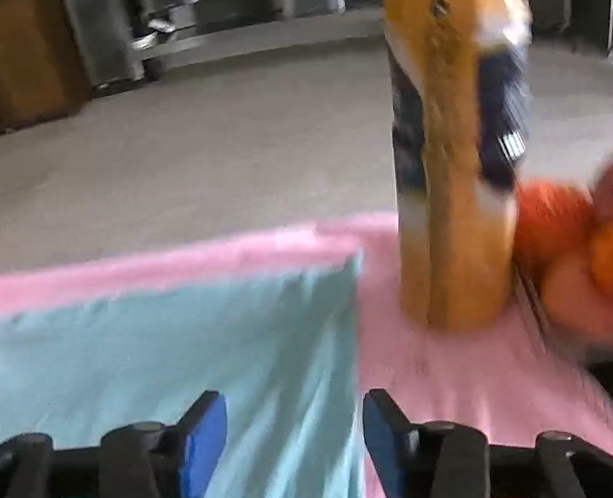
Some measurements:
- Check whether the distance from the camera to the surface at <62, 220> exceeds 1 metre.
a. Yes b. No
- a.
- what's the gap in depth from the surface at <269, 226> to the surface at <65, 124>
a. 0.82 metres b. 2.79 metres c. 5.14 metres d. 1.51 metres
- a.
- how far away is the surface at <288, 437> from the camera in this shot
a. 0.60 metres b. 0.32 metres
- b.
- How much distance separates the camera from the surface at <240, 21>?
a. 2.04 metres b. 0.47 metres c. 0.23 metres d. 0.98 metres
- a.
- Depth estimate for the surface at <49, 301>, please.
a. 0.91 metres b. 0.48 metres
- b.
- What's the distance from my viewpoint to the surface at <105, 56>?
a. 20.52 metres b. 2.08 metres c. 9.56 metres d. 4.46 metres
- b.
